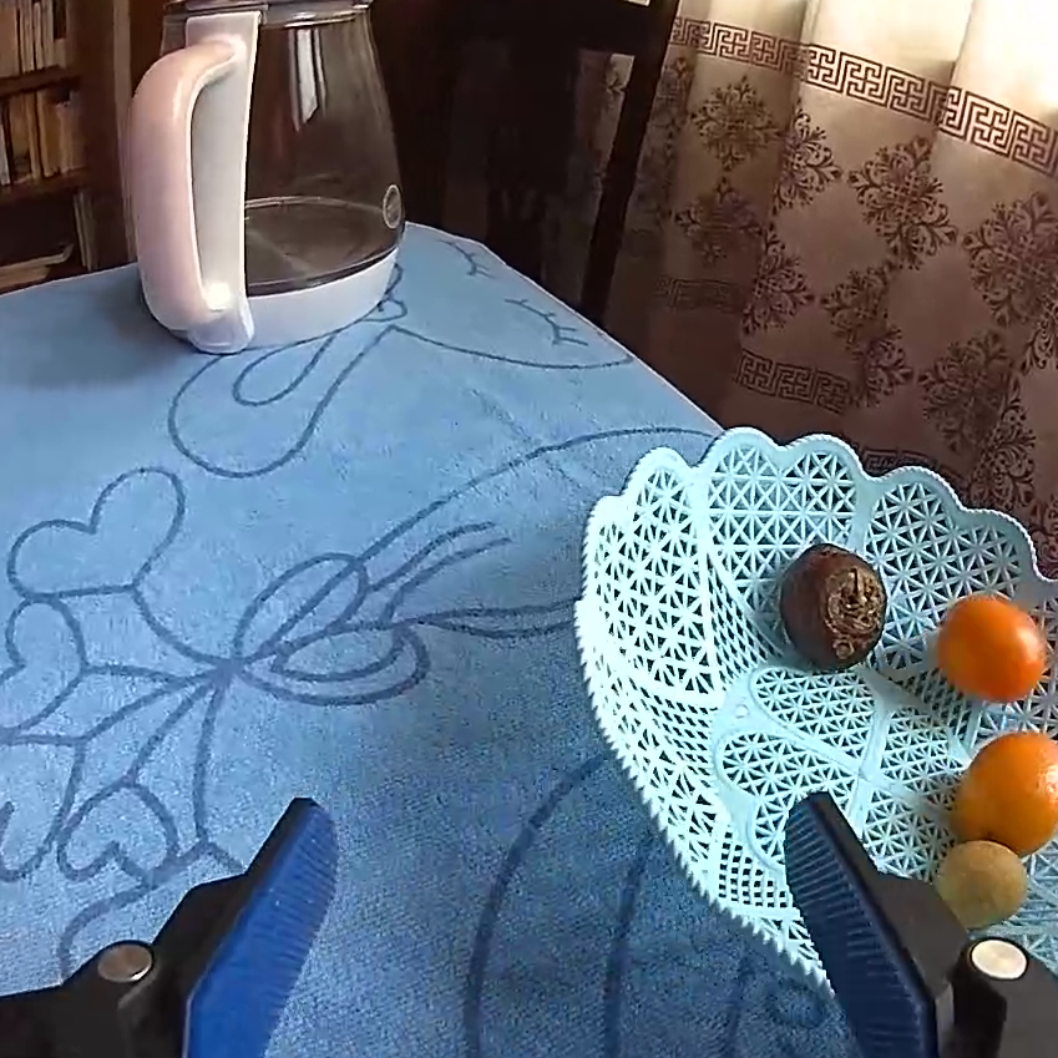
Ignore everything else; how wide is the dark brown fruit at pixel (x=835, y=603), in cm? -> 4.1 cm
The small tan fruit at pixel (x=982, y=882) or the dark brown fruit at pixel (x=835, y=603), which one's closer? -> The small tan fruit
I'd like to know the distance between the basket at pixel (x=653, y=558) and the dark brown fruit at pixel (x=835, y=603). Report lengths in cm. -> 6.5 cm
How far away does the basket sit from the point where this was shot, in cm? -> 23.1 cm
